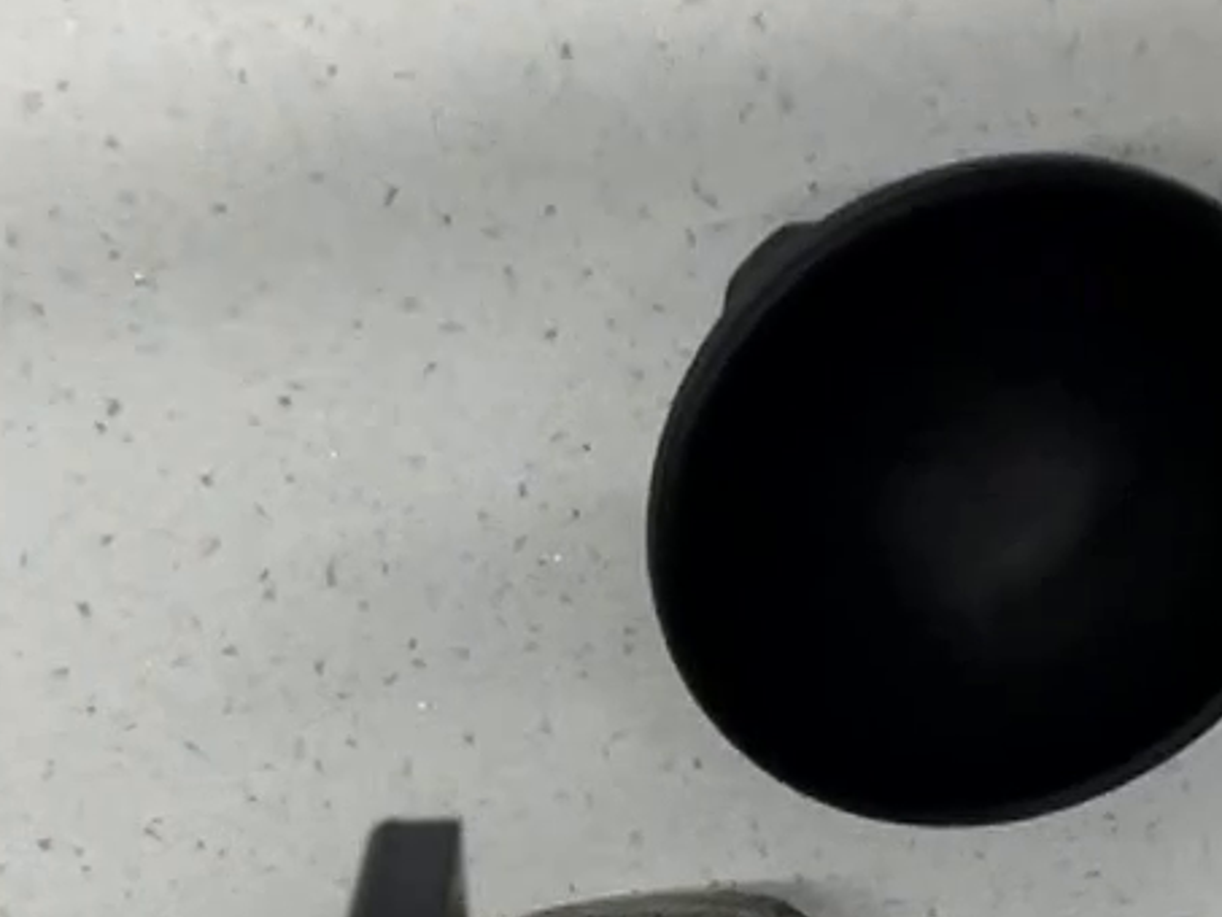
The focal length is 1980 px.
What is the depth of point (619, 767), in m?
0.402
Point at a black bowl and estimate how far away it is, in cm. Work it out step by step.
Pixel: (1010, 419)
Edge pixels: (953, 168), (1045, 811)
Size in pixels = √((1045 - 953)² + (811 - 168)²) = 650 px
Real size ≈ 10.9 cm
Depth = focal length · real size / size in pixels = 1980 · 10.9 / 650 = 33.2 cm
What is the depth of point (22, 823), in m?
0.390
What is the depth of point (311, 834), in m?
0.400
